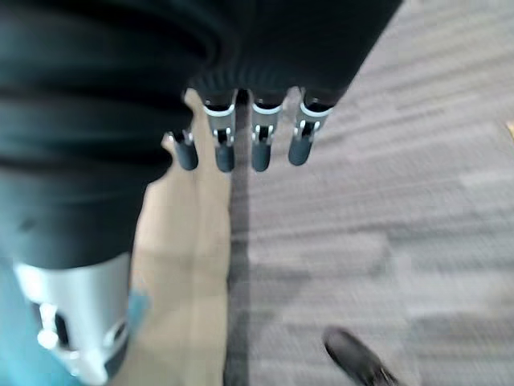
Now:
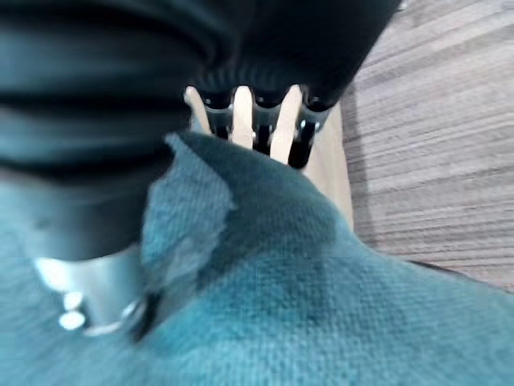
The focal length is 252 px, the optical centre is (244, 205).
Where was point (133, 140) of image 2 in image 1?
on the gripper
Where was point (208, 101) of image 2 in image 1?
on the gripper
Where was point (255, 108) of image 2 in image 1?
on the gripper
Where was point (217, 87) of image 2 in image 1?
on the gripper
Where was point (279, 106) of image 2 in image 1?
on the gripper
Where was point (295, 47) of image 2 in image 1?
on the gripper
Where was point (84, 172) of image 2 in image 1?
on the gripper
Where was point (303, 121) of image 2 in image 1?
on the gripper
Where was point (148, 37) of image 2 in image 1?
on the gripper
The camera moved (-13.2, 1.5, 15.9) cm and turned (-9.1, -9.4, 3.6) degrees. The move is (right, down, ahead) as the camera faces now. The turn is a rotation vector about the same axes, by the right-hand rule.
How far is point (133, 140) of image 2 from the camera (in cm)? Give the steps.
In image 1: it moves with the camera, so can't triangulate
Estimated depth ≈ 5.1 cm
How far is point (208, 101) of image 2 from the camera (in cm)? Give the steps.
In image 1: it moves with the camera, so can't triangulate
Estimated depth ≈ 13.5 cm
